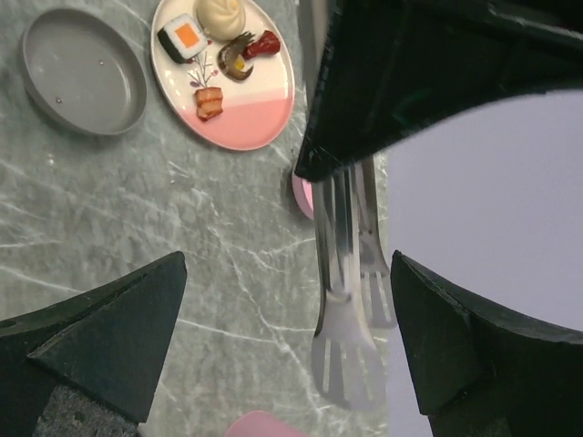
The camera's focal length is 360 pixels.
Q: how much to nudge the hand left or right for the food at column 183, row 40
Answer in centimeters. A rough figure will do.
A: 12 to the left
Q: how much further forward from the fingertips to the plate at column 84, row 76
Answer in centimeters. A rough figure will do.
A: 24
Q: 18 cm forward along the gripper axis — would that still leave it short of the food at column 183, row 40? Yes or no?
A: Yes.
